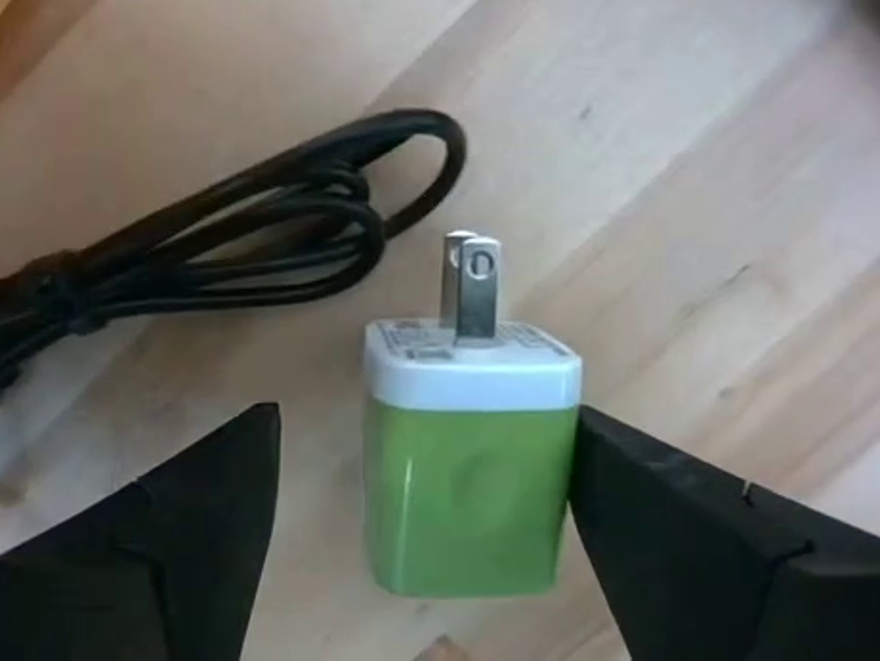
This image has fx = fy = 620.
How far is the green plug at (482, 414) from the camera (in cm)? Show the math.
True size ~ 3.2 cm
Opposite edges: (367, 414), (577, 414)
Apparent size = 577 - 367 = 210 px
Depth = focal length * true size / apparent size = 620 * 3.2 / 210 = 9.4 cm
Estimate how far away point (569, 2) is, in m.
0.109
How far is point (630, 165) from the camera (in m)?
0.117
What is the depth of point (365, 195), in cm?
10.8
